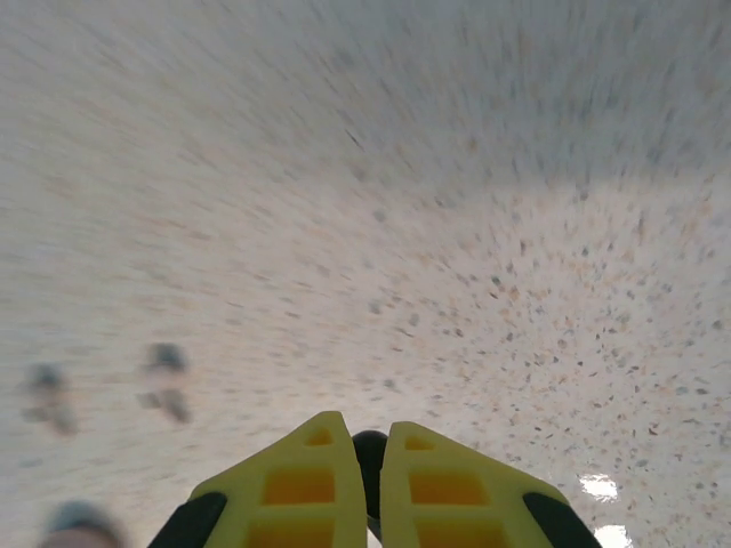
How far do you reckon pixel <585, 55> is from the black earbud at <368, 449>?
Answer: 15.4 cm
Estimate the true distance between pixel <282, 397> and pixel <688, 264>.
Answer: 16.4 cm
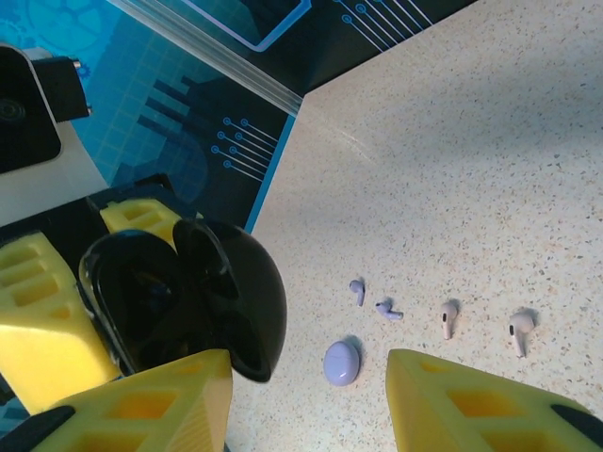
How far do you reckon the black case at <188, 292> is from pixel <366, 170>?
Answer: 48.2 cm
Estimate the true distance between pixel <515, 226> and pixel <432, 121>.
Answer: 20.0 cm
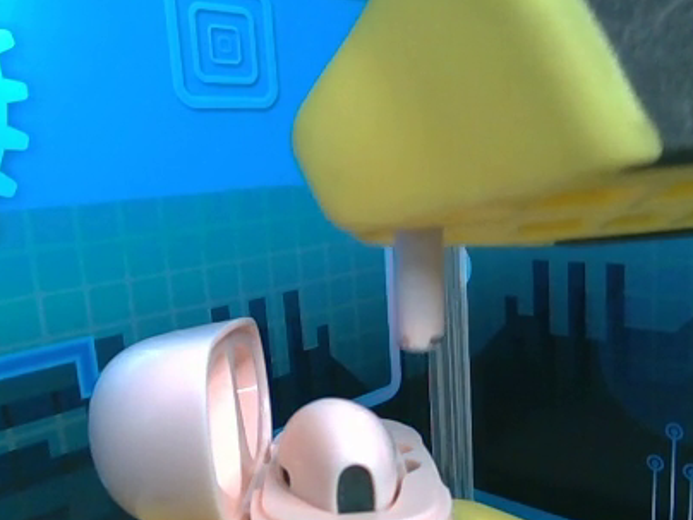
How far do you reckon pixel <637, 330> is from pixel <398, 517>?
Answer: 68.0 cm
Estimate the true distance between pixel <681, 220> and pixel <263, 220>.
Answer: 59.1 cm
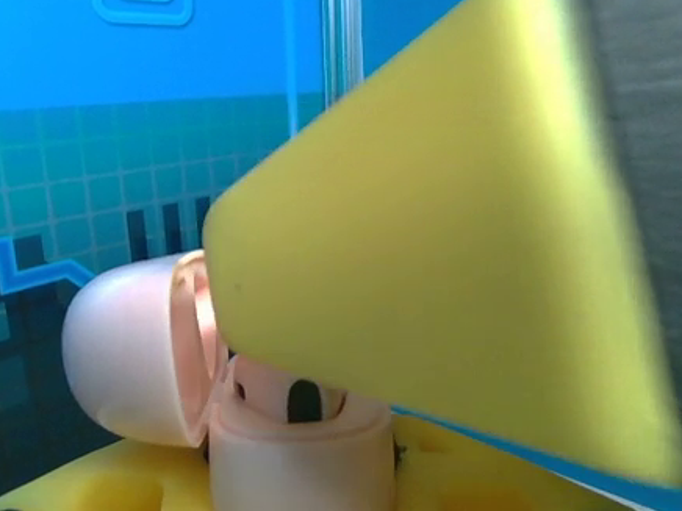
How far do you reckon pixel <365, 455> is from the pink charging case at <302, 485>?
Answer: 0.8 cm
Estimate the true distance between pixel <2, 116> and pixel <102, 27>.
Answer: 12.7 cm
